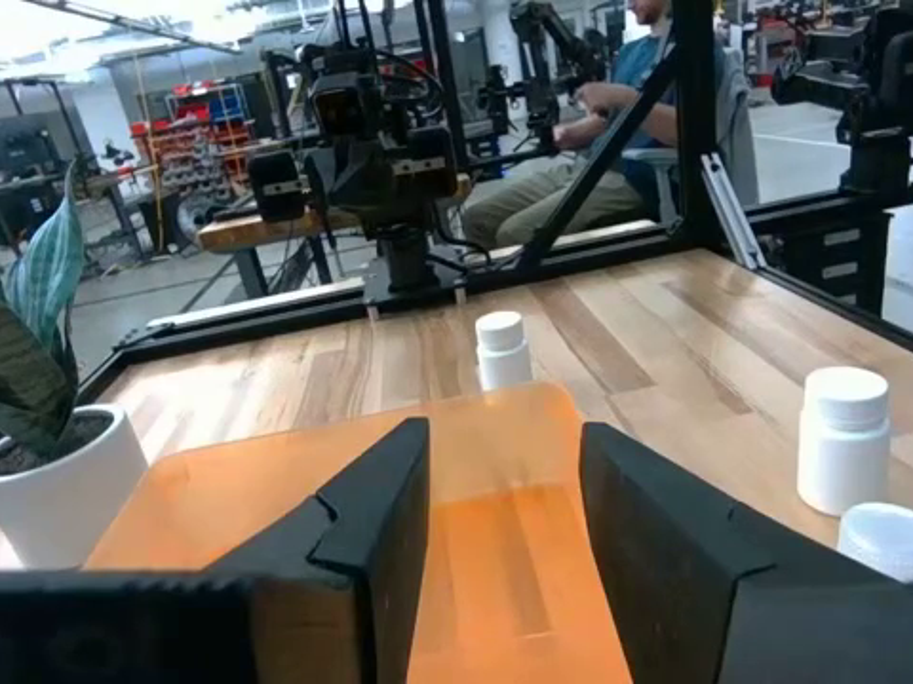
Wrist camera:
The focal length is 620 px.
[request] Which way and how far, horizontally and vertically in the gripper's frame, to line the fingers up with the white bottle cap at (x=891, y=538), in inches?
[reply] 6.5 in to the right, then 4.0 in down
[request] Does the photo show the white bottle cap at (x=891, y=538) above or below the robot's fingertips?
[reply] below
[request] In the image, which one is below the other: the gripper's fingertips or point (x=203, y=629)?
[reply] point (x=203, y=629)
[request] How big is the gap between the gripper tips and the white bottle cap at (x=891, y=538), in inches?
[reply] 8.7 in
